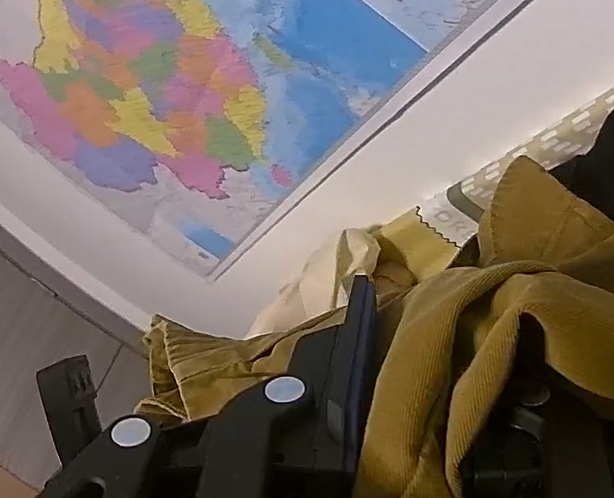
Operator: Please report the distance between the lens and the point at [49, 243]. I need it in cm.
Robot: approx. 154.4cm
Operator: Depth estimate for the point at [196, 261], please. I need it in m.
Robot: approx. 1.000m
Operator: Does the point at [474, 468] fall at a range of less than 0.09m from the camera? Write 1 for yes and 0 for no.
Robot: 1
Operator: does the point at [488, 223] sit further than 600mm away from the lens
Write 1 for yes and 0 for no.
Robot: 0
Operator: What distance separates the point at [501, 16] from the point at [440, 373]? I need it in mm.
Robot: approx. 315mm
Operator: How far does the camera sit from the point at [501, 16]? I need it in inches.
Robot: approx. 12.3in
